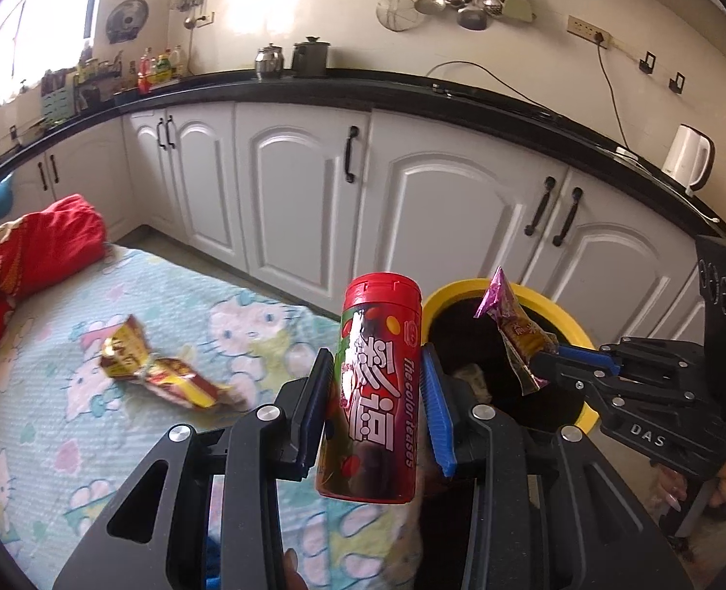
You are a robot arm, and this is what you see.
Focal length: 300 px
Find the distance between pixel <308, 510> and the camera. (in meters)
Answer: 0.15 meters or so.
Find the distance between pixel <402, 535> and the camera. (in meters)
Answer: 0.15 meters or so.
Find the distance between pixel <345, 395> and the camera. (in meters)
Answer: 0.10 meters or so.
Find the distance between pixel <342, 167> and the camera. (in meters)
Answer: 0.61 meters or so.
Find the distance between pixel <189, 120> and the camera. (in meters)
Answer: 0.71 meters or so.
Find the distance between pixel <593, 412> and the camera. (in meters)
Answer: 0.25 meters or so.
